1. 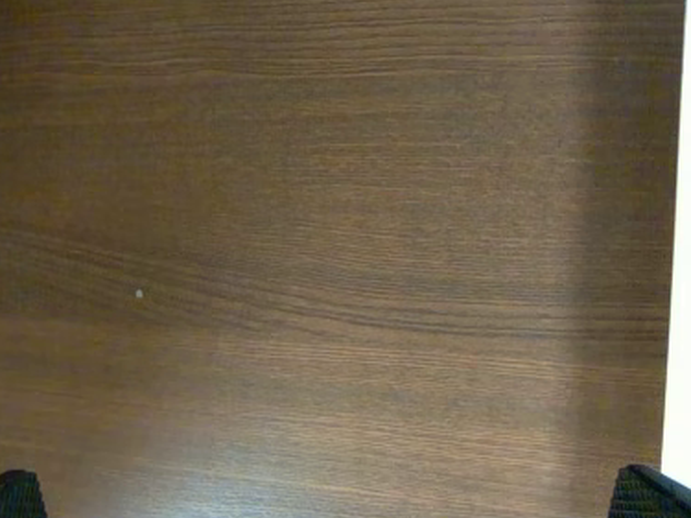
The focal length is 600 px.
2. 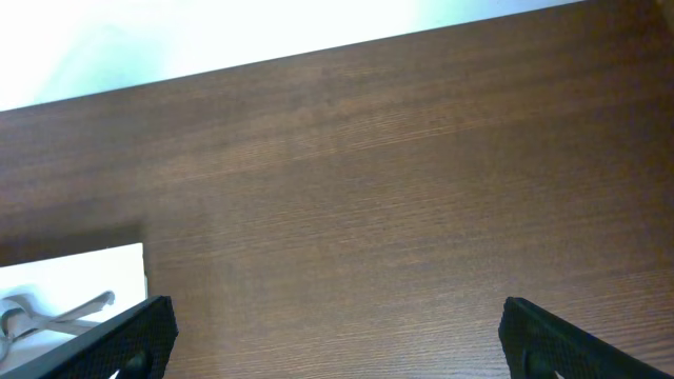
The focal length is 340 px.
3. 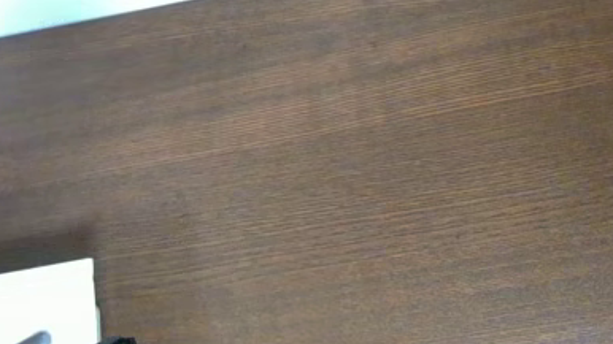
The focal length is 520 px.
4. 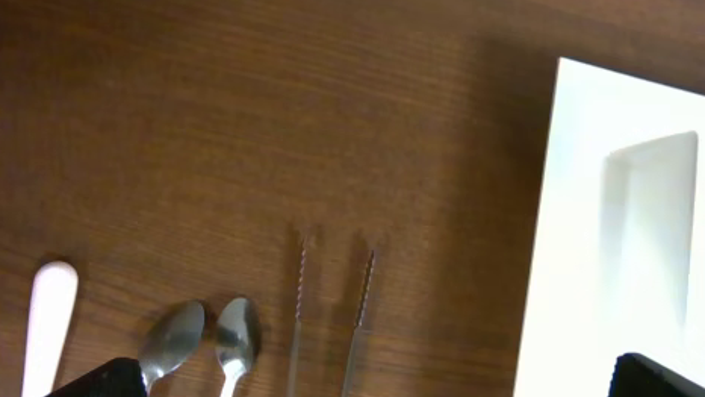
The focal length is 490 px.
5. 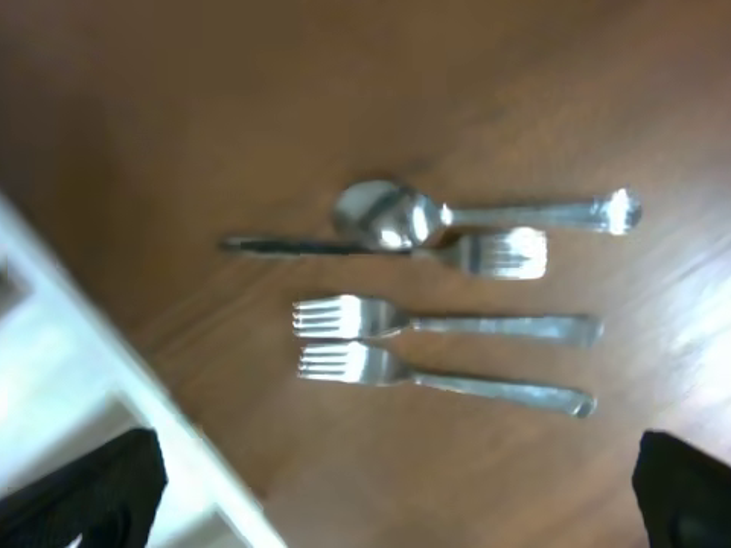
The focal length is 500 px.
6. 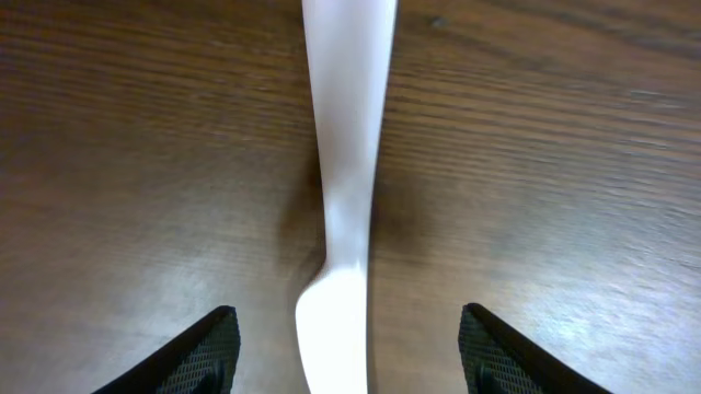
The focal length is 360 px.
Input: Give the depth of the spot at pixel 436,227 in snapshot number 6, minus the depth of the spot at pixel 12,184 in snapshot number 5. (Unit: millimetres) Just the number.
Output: -228
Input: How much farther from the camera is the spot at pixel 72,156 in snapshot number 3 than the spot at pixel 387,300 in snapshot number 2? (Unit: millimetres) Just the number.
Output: 96
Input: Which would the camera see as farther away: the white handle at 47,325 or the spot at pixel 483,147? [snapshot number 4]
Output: spot at pixel 483,147
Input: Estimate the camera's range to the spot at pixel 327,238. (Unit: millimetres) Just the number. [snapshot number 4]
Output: 299
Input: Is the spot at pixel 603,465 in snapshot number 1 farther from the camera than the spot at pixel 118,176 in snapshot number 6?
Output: yes
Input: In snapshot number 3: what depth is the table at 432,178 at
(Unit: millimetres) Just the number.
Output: 387
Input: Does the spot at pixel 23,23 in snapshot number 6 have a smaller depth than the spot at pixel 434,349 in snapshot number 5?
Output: yes
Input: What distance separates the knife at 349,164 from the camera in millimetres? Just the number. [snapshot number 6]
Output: 95
